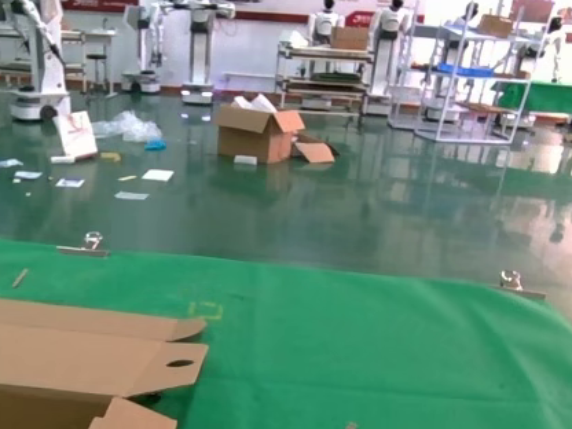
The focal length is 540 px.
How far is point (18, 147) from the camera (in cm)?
391.6
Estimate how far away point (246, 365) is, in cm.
53.0
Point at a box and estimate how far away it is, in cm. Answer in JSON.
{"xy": [250, 132], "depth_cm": 397.2}
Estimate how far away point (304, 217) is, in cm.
307.0
